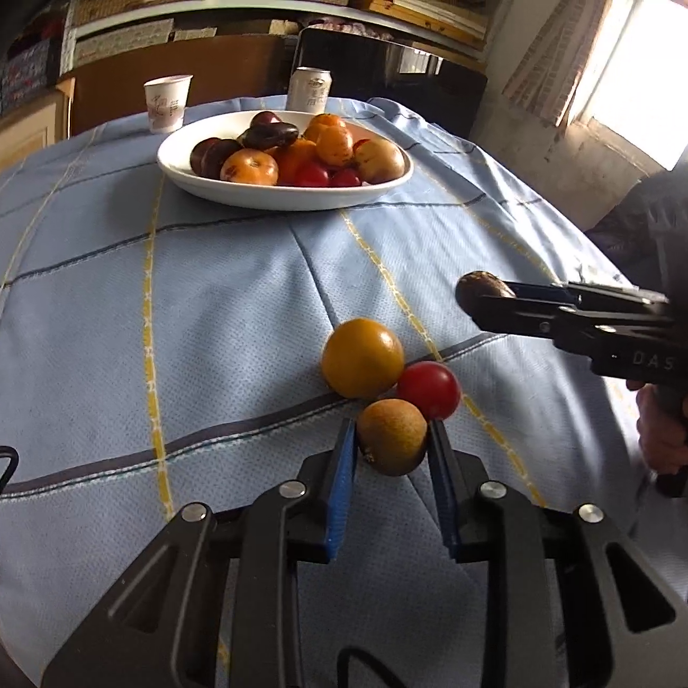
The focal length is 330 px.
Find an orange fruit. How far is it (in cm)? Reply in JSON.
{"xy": [362, 361], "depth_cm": 13.7}
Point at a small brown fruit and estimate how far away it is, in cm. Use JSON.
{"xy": [391, 426], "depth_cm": 11.2}
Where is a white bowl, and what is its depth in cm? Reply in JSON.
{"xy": [173, 154], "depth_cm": 21.5}
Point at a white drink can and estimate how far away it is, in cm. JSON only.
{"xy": [309, 84], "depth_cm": 36.6}
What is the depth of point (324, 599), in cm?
9.6
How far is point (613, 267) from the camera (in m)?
0.367
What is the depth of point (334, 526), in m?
0.072
